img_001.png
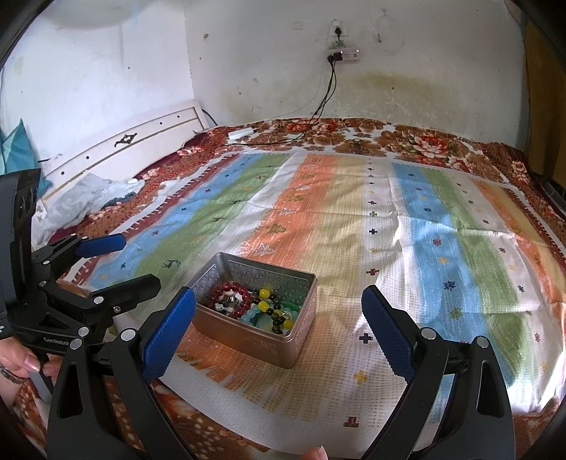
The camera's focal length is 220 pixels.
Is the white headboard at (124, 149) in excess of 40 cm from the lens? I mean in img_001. Yes
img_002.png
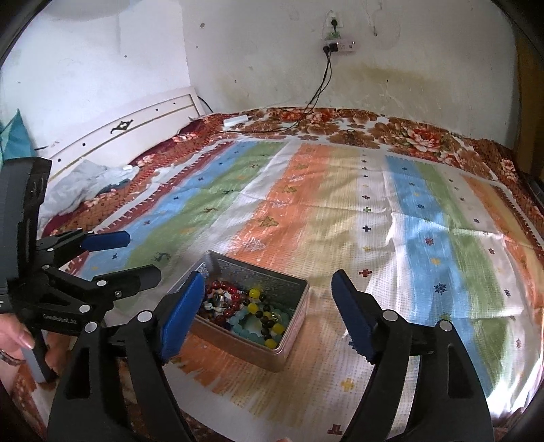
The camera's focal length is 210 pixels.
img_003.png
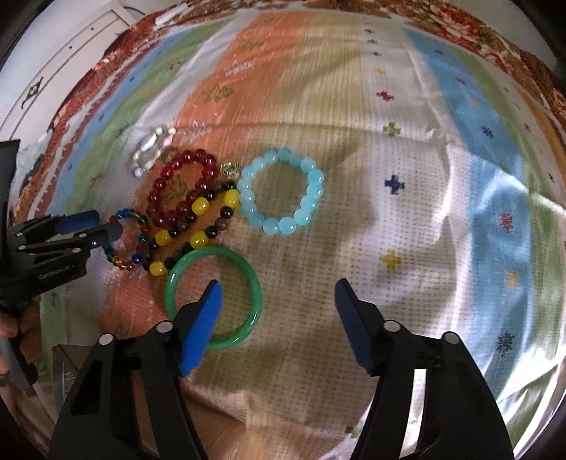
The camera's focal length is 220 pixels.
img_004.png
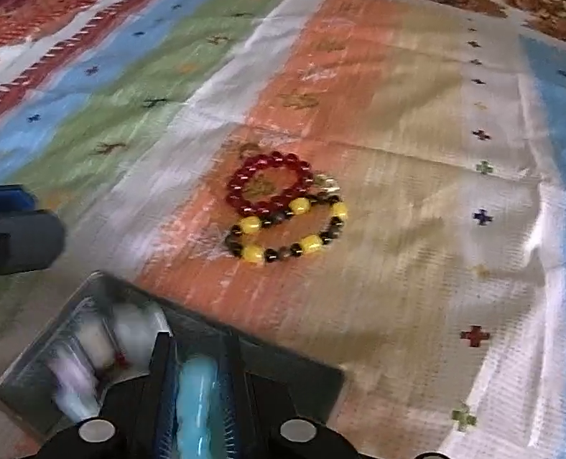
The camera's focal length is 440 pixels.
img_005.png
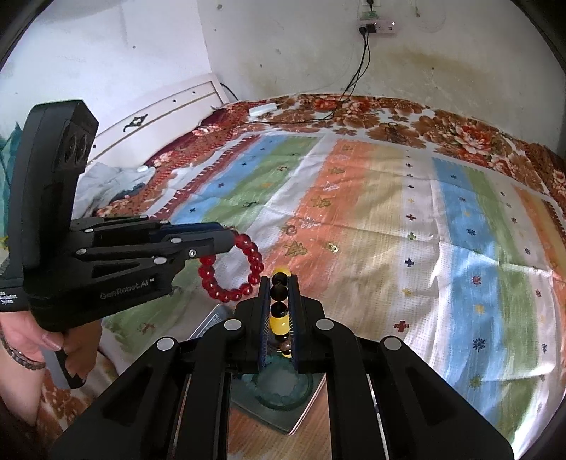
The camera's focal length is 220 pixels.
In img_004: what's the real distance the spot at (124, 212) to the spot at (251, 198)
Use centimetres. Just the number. 10.1
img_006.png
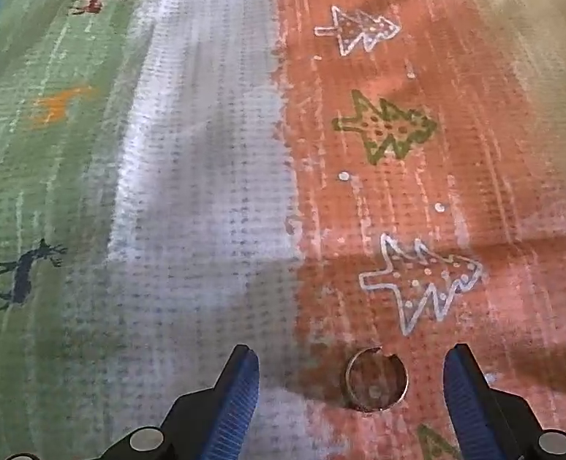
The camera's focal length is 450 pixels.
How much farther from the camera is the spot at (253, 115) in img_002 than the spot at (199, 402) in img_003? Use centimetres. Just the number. 97.4
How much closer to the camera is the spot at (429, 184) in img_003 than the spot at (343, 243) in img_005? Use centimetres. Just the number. 21.8
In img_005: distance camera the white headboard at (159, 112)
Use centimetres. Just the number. 83.5
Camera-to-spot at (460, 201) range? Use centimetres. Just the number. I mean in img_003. 13.5
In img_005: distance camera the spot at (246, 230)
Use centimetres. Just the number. 41.0
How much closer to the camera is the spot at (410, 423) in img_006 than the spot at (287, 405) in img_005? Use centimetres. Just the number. 6.5
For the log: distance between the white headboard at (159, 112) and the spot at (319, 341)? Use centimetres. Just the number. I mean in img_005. 116.8
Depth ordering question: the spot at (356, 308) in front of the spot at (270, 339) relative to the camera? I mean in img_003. Yes
